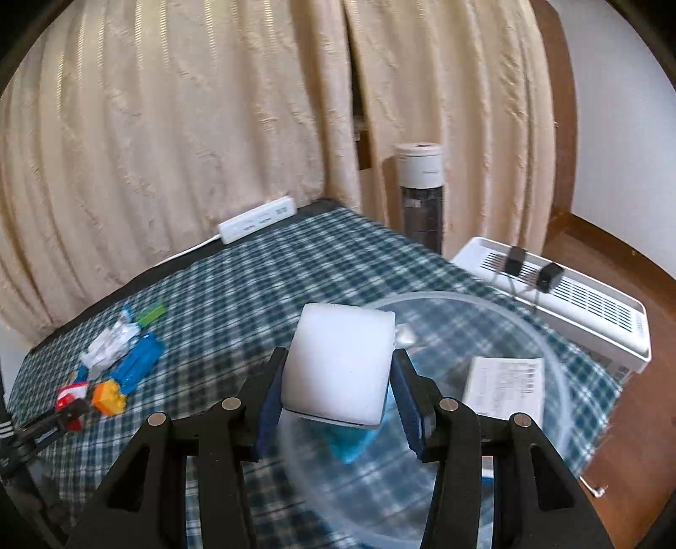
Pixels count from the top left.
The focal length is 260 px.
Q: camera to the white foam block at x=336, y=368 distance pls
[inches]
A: ~4.2 in
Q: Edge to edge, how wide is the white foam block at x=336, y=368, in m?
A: ~0.045 m
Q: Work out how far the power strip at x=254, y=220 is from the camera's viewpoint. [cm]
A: ~55.6 cm
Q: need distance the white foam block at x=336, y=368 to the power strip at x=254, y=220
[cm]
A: ~52.2 cm
